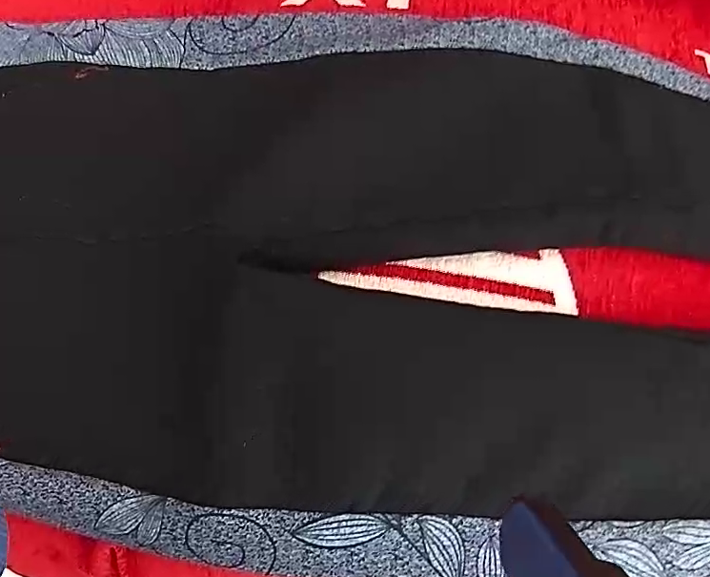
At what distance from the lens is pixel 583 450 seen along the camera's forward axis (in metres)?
0.31

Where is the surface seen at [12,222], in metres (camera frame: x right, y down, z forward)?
(-0.227, -0.048, 0.345)

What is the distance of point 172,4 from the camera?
1.473ft

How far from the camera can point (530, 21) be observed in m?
0.44

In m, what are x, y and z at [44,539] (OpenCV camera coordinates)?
(-0.209, 0.173, 0.336)

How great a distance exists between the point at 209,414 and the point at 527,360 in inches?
7.19

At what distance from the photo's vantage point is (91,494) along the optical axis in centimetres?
30.8

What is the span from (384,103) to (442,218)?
0.291 ft

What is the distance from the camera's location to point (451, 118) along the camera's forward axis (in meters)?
0.38

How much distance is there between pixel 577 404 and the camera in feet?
1.05

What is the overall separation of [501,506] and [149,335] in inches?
8.93

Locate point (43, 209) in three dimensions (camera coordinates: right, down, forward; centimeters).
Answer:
(-20.5, -5.6, 35.0)

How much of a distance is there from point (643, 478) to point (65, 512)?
0.35m

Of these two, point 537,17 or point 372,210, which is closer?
point 372,210

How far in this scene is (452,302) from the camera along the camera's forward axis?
1.107 feet

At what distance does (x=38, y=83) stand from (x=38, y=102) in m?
0.02

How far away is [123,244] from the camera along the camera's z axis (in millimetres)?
346

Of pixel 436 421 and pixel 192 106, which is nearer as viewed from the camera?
pixel 436 421

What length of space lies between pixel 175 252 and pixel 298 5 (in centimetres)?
24.6

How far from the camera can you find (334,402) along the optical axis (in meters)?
0.31
